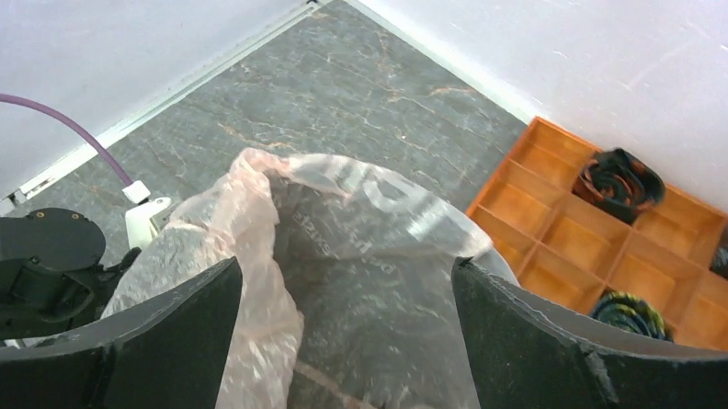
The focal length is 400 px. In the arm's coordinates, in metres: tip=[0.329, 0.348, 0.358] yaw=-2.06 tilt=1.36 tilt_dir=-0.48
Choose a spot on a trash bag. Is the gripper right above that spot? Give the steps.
Trash bag: pixel (342, 218)
Spot straight below the gripper: (351, 373)
Offset right in the picture ~ -0.004 m
Offset up in the picture ~ 0.070 m
Picture right, in the arm's axes = (cos(yaw), sin(yaw)) = (cos(-2.06), sin(-2.06)) = (-0.470, -0.883)
Picture up, in the arm's axes = (-sin(yaw), cos(yaw)) = (0.883, -0.470)
Move = offset right * picture right + offset up * picture up = -0.004 * (-0.470, -0.883) + 0.070 * (0.883, -0.470) = (0.064, -0.029) m
Goal = tip + move = (0.329, 0.348) + (0.064, -0.029) = (0.393, 0.319) m
Length of the move = sqrt(0.064**2 + (-0.029)**2) = 0.070 m
Lined up (within 0.02 m)? 0.070 >= 0.02, so no
